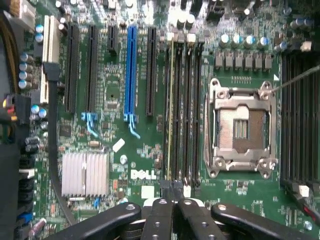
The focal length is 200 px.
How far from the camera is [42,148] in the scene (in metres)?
0.203

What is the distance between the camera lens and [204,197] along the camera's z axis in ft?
0.670

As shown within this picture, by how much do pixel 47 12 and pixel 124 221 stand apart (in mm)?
225

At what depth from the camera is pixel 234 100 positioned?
20.3 cm

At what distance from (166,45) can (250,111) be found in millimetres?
113

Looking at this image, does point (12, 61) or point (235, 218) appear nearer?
point (235, 218)

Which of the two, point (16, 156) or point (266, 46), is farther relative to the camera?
point (266, 46)

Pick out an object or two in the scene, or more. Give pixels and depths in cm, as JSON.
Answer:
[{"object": "board", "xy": [112, 75], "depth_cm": 20.7}, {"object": "ram", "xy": [171, 109], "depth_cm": 20.4}]

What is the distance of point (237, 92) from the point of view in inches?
8.06

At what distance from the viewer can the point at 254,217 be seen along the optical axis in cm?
9.2

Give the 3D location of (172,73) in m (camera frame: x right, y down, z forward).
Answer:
(0.014, -0.051, 0.205)

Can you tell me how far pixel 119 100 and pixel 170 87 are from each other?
0.187ft

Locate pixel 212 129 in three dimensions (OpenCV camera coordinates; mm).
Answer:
(55, 7, 204)

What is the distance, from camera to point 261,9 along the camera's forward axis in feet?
0.696

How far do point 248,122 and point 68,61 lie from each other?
195mm

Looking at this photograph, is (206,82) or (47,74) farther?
(206,82)

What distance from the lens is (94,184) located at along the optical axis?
0.193m

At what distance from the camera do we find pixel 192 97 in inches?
8.11
